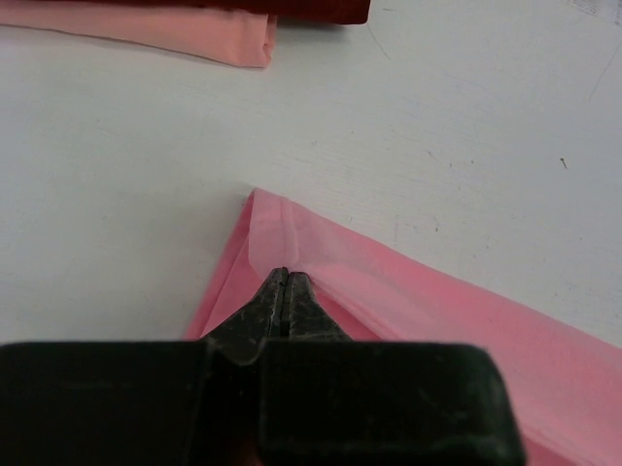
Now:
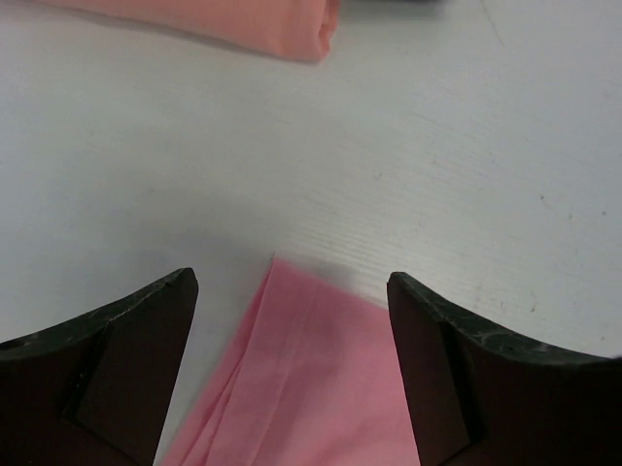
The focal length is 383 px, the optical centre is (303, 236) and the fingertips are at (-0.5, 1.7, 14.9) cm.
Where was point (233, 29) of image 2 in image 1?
[203, 46]
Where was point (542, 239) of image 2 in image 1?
[434, 181]
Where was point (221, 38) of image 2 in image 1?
[194, 53]
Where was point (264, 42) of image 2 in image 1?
[226, 55]
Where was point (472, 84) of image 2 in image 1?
[372, 82]
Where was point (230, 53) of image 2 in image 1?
[200, 65]
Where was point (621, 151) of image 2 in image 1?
[475, 122]
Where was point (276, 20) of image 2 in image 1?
[233, 39]
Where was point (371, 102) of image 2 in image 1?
[304, 94]
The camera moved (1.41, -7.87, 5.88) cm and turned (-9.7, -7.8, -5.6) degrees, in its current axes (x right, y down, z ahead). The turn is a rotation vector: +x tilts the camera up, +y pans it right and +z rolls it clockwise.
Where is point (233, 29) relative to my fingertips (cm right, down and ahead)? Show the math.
In image 1: (203, 46)
Lens distortion: small
With the camera's turn undone = (203, 46) rotated by (9.7, 7.8, 5.6) degrees = (273, -44)
Parallax in y = -44 - 29 = -73 px
Pixels from centre = -44 - 236 = -280 px
Depth = (focal length * move down - pixels from centre * move ahead) / parallax = (383 * (-7.87) - (-280) * 5.88) / (-73) = (-3014.21 - (-1646.4)) / (-73) = -1367.81 / (-73) = 18.7 cm
Right of the camera = (x - centre x) * depth / focal length = (233 - 303) * 18.7 / 383 = -3.4 cm
Down from the camera = (y - centre y) * depth / focal length = (29 - 236) * 18.7 / 383 = -10.1 cm
Offset = (right, down, depth) - fingertips = (-3.4, -10.1, 18.7) - (-0.5, 1.7, 14.9) = (-2.9, -11.8, 3.8) cm
Between the fingers? no
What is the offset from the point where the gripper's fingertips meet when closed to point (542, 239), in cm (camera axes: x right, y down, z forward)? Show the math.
In image 1: (434, 181)
Lens distortion: small
With the camera's turn undone = (434, 181) rotated by (9.7, 7.8, 5.6) degrees = (511, 124)
Parallax in y = 124 - 239 = -115 px
Pixels from centre = 124 - 236 = -112 px
Depth = (focal length * move down - pixels from centre * move ahead) / parallax = (383 * (-7.87) - (-112) * 5.88) / (-115) = (-3014.21 - (-658.56)) / (-115) = -2355.65 / (-115) = 20.5 cm
Right of the camera: about 13.0 cm
Down from the camera: about 0.1 cm
Offset = (right, down, depth) - fingertips = (13.0, 0.1, 20.5) - (-0.5, 1.7, 14.9) = (13.5, -1.6, 5.6) cm
Between the fingers? no
